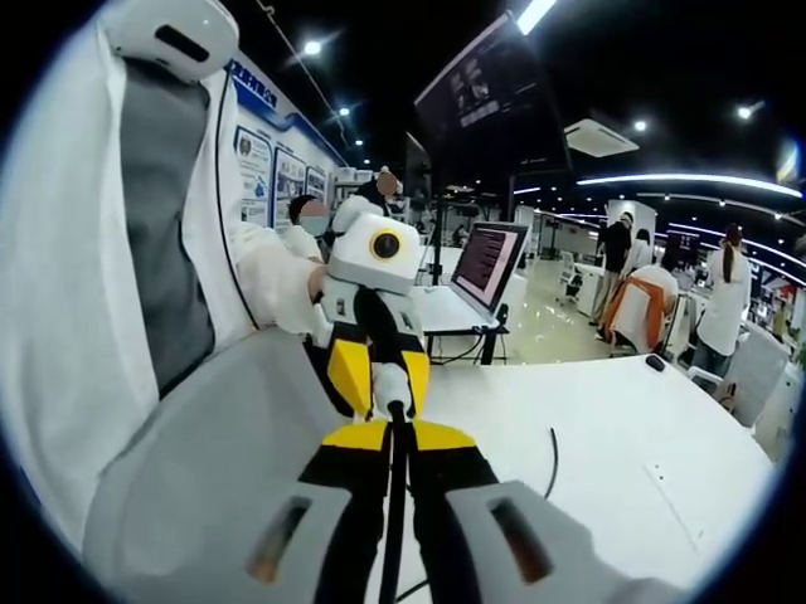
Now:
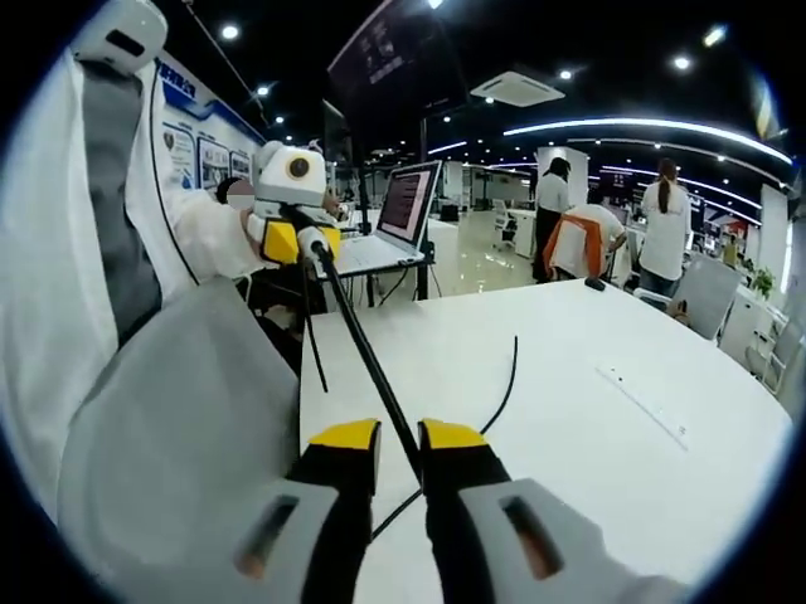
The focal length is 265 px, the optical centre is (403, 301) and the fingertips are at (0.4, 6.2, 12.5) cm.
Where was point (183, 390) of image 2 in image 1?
[227, 442]
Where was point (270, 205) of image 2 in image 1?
[344, 289]
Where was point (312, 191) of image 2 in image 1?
[398, 276]
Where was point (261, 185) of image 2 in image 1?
[336, 261]
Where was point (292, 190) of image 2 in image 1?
[374, 271]
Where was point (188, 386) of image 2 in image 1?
[233, 439]
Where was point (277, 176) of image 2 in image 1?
[358, 253]
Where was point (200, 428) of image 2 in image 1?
[239, 479]
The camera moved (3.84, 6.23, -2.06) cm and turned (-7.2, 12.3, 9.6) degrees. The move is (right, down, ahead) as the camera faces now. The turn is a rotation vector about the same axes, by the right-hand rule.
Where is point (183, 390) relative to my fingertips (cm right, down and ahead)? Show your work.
In image 1: (227, 442)
Lens distortion: too large to triangulate
Depth by eye ≈ 20.4 cm
Right of the camera ≈ -24.3 cm
Down from the camera ≈ 9.8 cm
From the fingertips = (right, down, depth) − fingertips = (-24.3, 9.8, 20.4) − (0.4, 6.2, 12.5) = (-24.7, 3.6, 7.9) cm
Between the fingers? no
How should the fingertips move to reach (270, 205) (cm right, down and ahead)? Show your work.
In image 1: (344, 289)
Lens distortion: too large to triangulate
Depth by eye ≈ 23.6 cm
Right of the camera ≈ -13.8 cm
Down from the camera ≈ -9.9 cm
From the fingertips = (right, down, depth) − fingertips = (-13.8, -9.9, 23.6) − (0.4, 6.2, 12.5) = (-14.2, -16.1, 11.1) cm
Between the fingers? no
